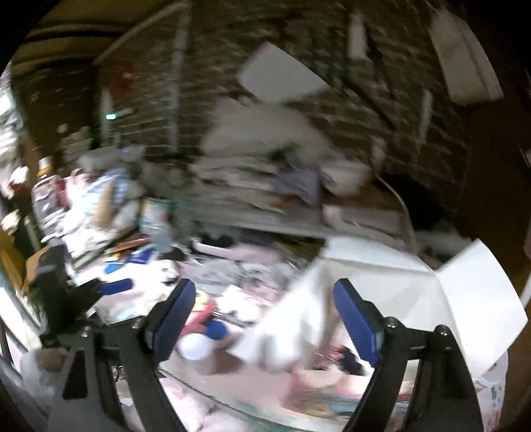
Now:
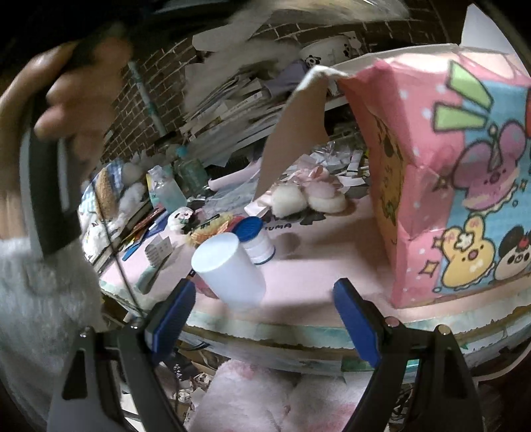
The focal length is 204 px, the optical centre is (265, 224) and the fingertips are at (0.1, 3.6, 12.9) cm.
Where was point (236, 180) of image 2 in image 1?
[218, 254]
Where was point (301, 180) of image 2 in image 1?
[263, 296]
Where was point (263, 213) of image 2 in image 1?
[230, 312]
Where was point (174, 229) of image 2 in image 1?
[158, 279]
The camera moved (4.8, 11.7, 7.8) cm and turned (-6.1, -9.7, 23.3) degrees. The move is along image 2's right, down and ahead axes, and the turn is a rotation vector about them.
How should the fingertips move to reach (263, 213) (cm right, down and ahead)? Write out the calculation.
In image 1: (230, 312)
Lens distortion: too large to triangulate
Depth by eye ≈ 23.1 cm
Right of the camera = (x − centre x) × depth / focal length = (263 − 265) × 23.1 / 204 = -0.2 cm
Down from the camera = (y − centre y) × depth / focal length = (213 − 224) × 23.1 / 204 = -1.2 cm
From the fingertips = (right, down, depth) − fingertips = (-0.2, -1.2, 23.1) − (0.1, 3.6, 12.9) = (-0.3, -4.8, 10.2) cm
Would closing now pinch that exact spot? no
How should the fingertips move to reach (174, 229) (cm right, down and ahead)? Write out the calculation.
In image 1: (158, 279)
Lens distortion: too large to triangulate
Depth by eye ≈ 29.5 cm
Right of the camera ≈ -14.1 cm
Down from the camera ≈ 0.7 cm
From the fingertips = (right, down, depth) − fingertips = (-14.1, 0.7, 29.5) − (0.1, 3.6, 12.9) = (-14.2, -2.9, 16.6) cm
Would closing now pinch that exact spot? no
